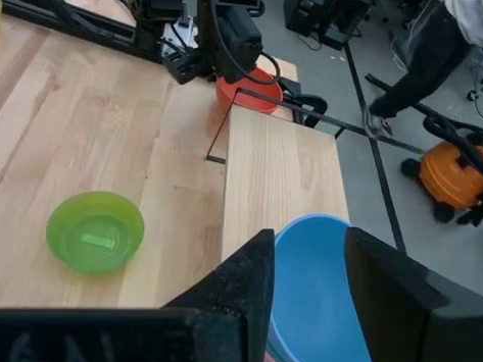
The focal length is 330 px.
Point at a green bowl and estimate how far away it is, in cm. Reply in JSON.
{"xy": [94, 229], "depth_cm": 48.0}
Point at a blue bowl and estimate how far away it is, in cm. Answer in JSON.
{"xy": [317, 335], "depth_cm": 33.1}
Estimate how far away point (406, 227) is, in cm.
204.3
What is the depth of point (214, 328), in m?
0.04
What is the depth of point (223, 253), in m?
0.39
